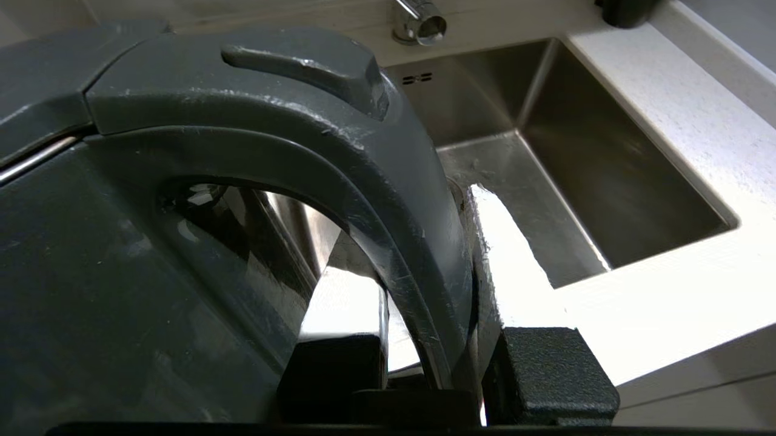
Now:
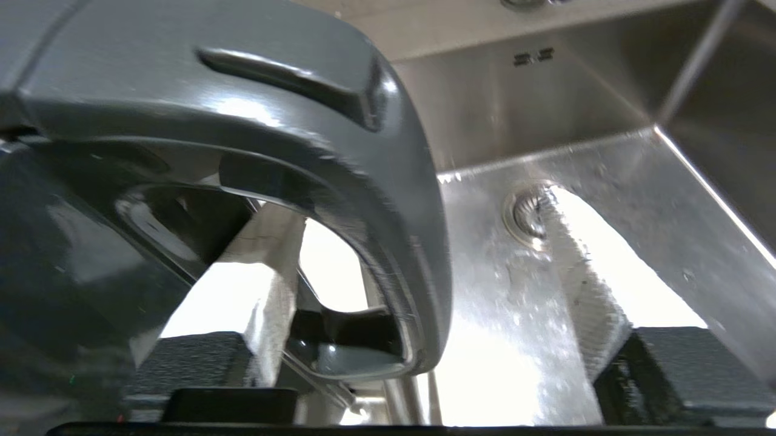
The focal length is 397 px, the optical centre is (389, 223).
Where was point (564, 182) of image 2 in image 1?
[448, 173]
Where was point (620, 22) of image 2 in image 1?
[477, 57]
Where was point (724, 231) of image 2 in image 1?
[554, 207]
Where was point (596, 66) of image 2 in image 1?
[465, 86]
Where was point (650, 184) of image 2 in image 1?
[509, 174]
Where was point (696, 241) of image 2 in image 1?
[536, 215]
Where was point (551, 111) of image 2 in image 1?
[436, 118]
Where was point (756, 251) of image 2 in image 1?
[572, 221]
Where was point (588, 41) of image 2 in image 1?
[457, 69]
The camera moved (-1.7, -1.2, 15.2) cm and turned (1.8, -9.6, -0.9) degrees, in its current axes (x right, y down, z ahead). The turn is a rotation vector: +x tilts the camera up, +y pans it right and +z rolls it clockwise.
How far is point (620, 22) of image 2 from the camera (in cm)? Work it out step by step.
Match in image 1: (477, 57)
Lens distortion: small
Corrected for the turn = (477, 57) rotated by (-1.8, 9.6, 0.9) degrees = (551, 65)
Parallax in x = 551 − 620 = -69 px
Pixels from centre = 551 − 389 = 162 px
Depth = (focal length × move right − pixels from centre × move ahead) ÷ parallax = (397 × (-1.7) − 162 × 15.2) ÷ (-69) = (-674.9 − 2462.4) ÷ (-69) = -3137.3 ÷ (-69) = 45.5 cm
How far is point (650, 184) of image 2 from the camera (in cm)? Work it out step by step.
Match in image 1: (509, 174)
Lens distortion: small
Corrected for the turn = (509, 174) rotated by (-1.8, 9.6, 0.9) degrees = (586, 186)
Parallax in x = 586 − 650 = -64 px
Pixels from centre = 586 − 389 = 197 px
Depth = (focal length × move right − pixels from centre × move ahead) ÷ parallax = (397 × (-1.7) − 197 × 15.2) ÷ (-64) = (-674.9 − 2994.4) ÷ (-64) = -3669.3 ÷ (-64) = 57.3 cm
